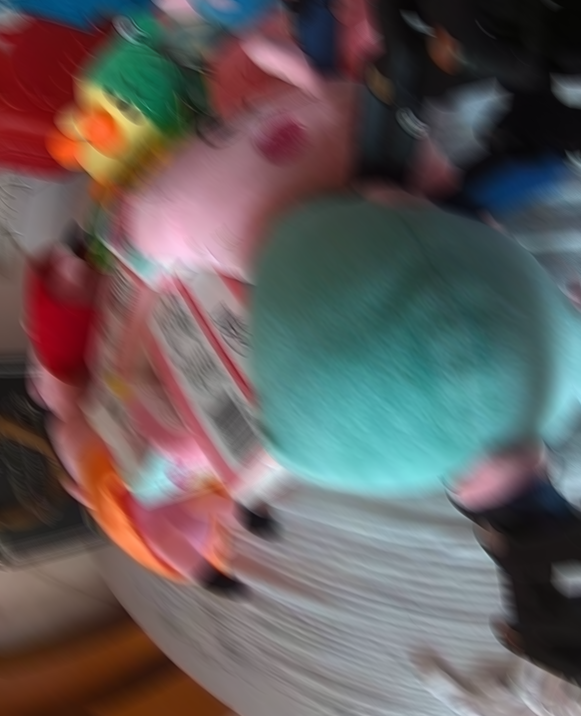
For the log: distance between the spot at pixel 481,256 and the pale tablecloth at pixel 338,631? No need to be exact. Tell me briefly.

Around 24 centimetres, point to point.

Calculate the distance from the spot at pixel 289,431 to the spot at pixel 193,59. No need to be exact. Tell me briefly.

About 31 centimetres, straight-line.

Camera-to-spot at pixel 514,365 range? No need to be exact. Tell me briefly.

Somewhere near 5 centimetres.

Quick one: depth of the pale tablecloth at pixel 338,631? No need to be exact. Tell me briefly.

Somewhere near 19 centimetres.

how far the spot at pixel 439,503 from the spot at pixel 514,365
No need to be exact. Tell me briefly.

Estimated: 12 centimetres.

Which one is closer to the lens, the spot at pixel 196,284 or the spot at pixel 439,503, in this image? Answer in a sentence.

Pretty sure it's the spot at pixel 439,503.

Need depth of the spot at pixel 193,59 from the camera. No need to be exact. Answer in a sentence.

That's 21 centimetres.

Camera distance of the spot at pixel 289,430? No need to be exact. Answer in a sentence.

That's 7 centimetres.

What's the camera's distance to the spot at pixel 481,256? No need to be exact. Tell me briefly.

Around 6 centimetres.

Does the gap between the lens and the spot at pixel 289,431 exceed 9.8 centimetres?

No.

